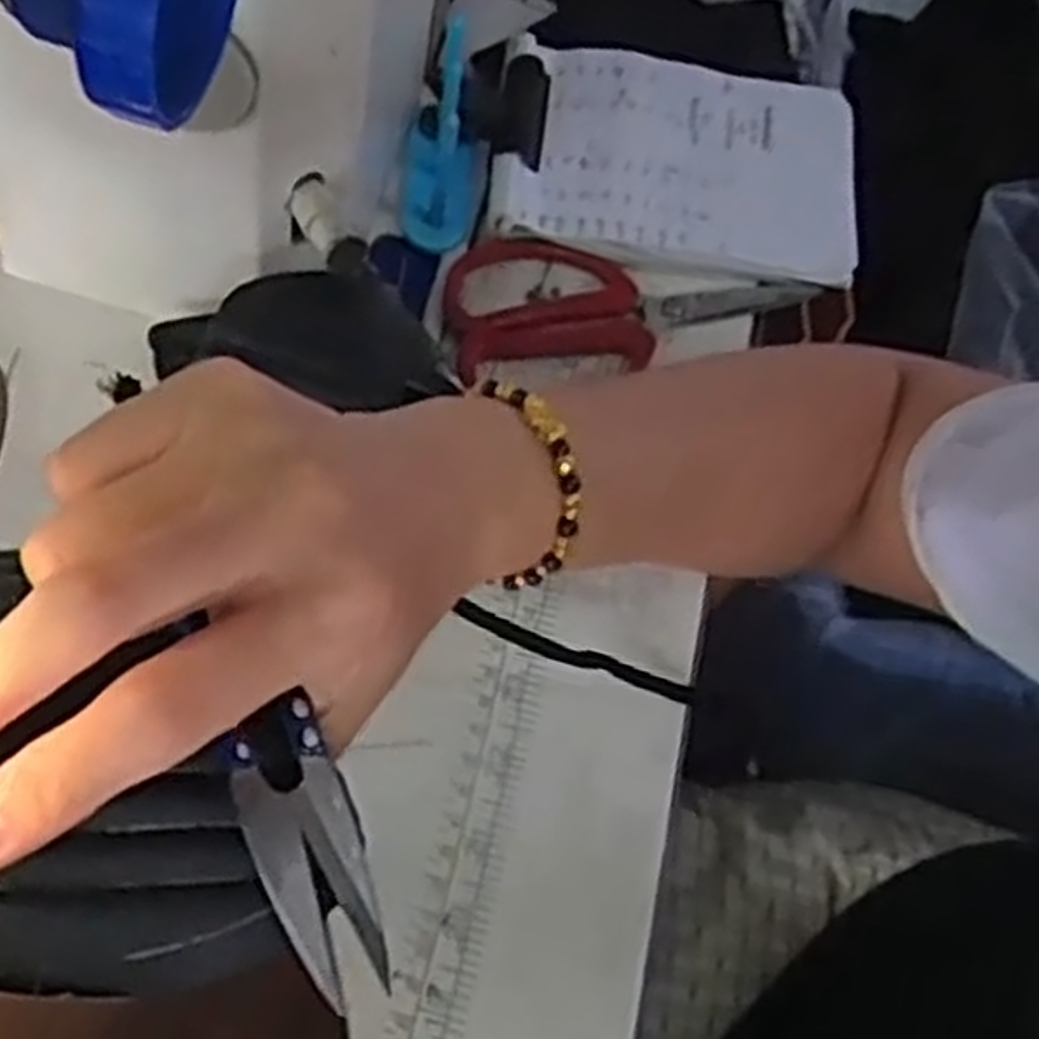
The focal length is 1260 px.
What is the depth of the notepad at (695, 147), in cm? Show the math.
Opposite edges: (493, 162), (856, 222)
True size ≈ 15.2 cm
Size in pixels = sqrt((856 - 493)^2 + (222 - 162)^2) = 368 px
Distance = focal length * true size / size in pixels = 1260 * 15.2 / 368 = 52.0 cm
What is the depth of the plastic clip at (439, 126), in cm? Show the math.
Opposite edges: (454, 16), (433, 256)
True size ≈ 9.6 cm
Size in pixels = sqrt((454 - 433)^2 + (256 - 16)^2) = 241 px
Distance = focal length * true size / size in pixels = 1260 * 9.6 / 241 = 50.2 cm
